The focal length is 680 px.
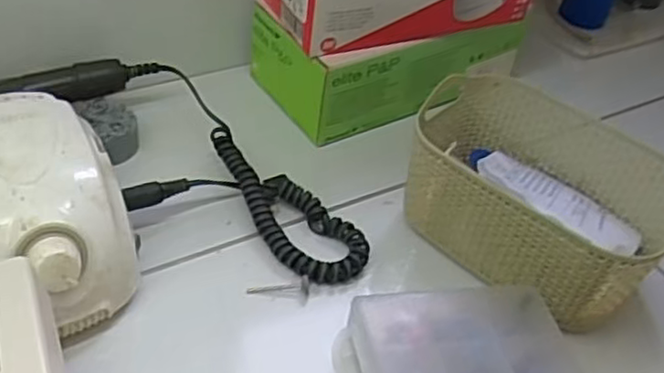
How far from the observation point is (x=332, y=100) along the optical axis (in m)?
0.52

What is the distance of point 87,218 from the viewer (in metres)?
0.37

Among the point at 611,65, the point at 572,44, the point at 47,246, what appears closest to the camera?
the point at 47,246

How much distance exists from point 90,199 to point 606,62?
743 millimetres

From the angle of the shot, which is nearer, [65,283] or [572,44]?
[65,283]

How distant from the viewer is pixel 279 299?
1.417ft

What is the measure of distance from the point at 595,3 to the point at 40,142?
1.900 feet

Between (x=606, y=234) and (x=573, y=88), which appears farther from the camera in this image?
(x=573, y=88)

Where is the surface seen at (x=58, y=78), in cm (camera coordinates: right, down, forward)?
(-20.2, -8.0, 49.0)

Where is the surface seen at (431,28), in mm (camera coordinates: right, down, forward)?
(76, -121, 526)

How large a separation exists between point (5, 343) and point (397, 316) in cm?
20.7

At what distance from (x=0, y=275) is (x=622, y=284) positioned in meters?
0.34

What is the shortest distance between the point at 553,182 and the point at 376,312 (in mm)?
181

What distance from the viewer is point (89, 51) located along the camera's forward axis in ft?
2.03

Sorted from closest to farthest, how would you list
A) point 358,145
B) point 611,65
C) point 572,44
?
point 358,145, point 572,44, point 611,65

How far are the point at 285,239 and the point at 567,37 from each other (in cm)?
40.0

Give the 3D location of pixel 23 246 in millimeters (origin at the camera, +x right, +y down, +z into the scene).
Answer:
(-162, 32, 350)

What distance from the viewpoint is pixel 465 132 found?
1.736ft

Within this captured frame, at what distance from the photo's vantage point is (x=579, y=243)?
1.288 ft

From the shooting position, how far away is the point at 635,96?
34.74 inches

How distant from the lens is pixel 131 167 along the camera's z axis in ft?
1.66

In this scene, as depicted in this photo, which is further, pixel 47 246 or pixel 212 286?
pixel 212 286

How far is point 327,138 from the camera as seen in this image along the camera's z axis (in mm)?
543
